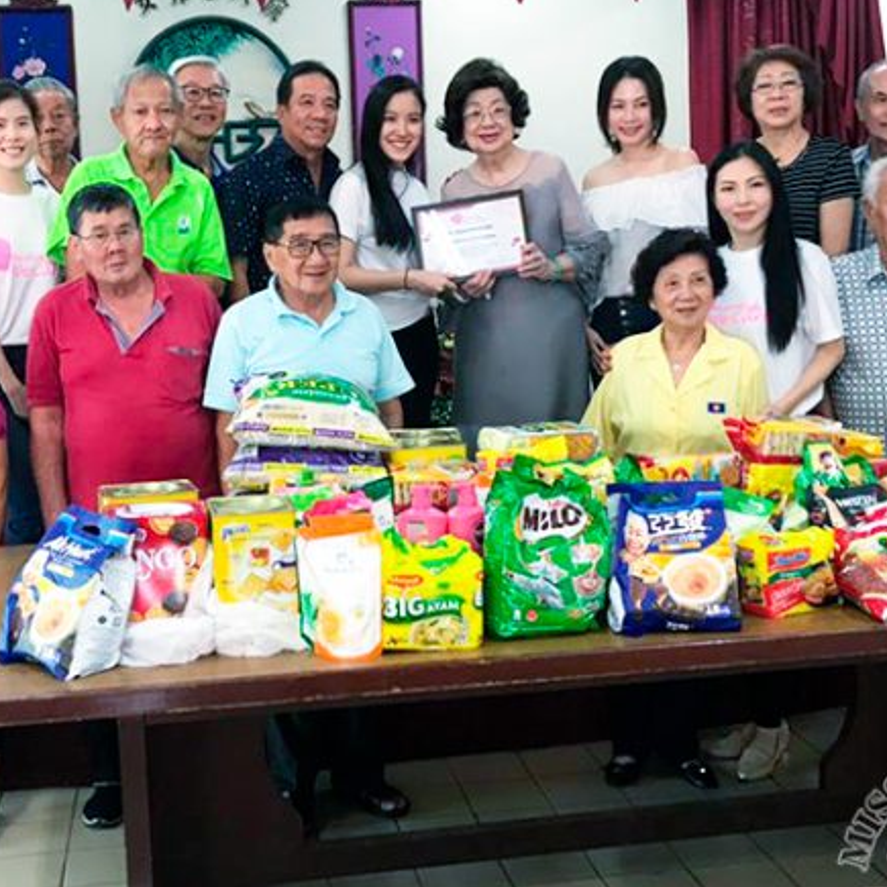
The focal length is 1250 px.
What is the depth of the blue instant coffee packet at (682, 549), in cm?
206.6
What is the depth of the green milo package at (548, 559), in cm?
206.1
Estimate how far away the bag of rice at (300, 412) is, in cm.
248.2
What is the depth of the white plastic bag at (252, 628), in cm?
203.1
